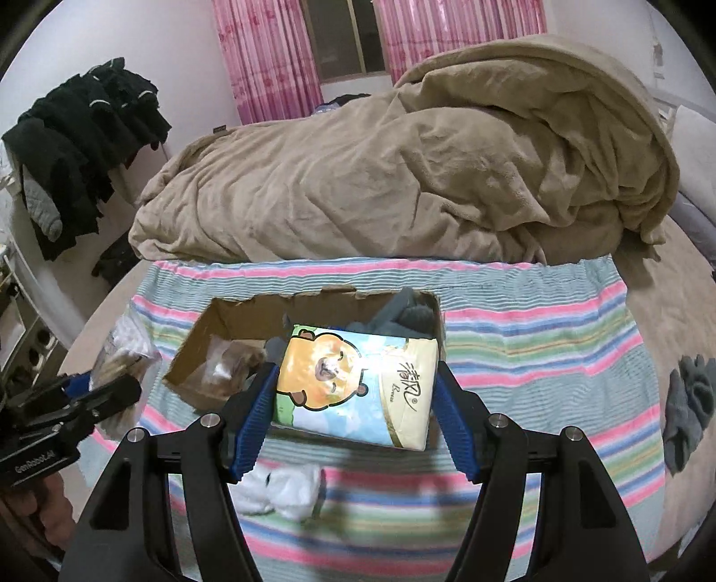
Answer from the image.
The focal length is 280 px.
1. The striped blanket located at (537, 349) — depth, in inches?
10.1 in
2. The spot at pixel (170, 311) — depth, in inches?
15.1 in
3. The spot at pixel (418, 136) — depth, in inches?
12.6 in
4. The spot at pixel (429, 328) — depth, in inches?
9.0 in
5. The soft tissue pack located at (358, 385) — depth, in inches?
3.9 in
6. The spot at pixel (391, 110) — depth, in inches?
17.6 in
